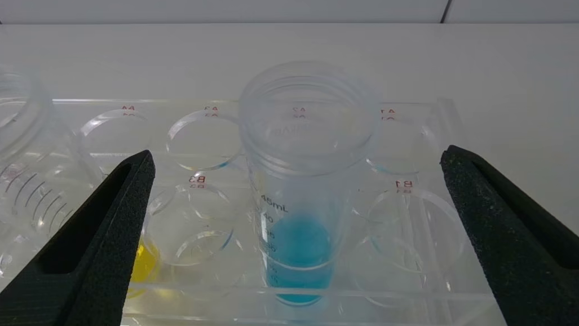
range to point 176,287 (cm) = 17.7
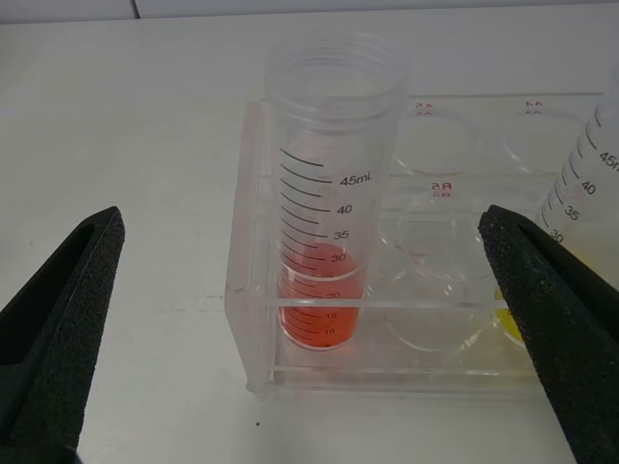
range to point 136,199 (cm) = 23.8
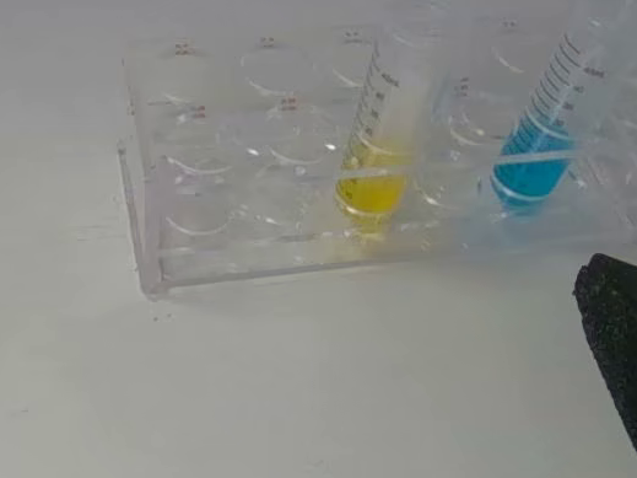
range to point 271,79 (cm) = 33.4
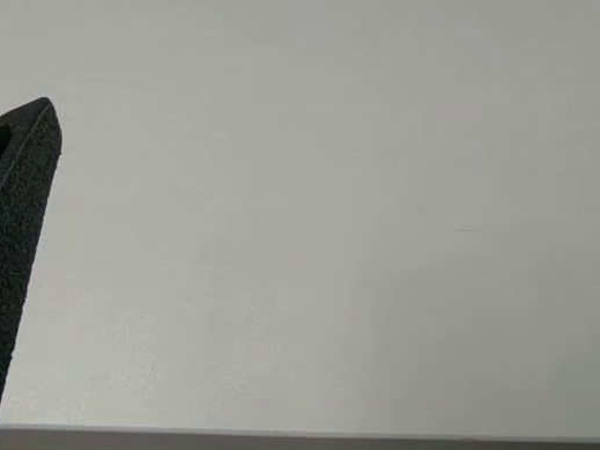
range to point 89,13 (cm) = 35.6
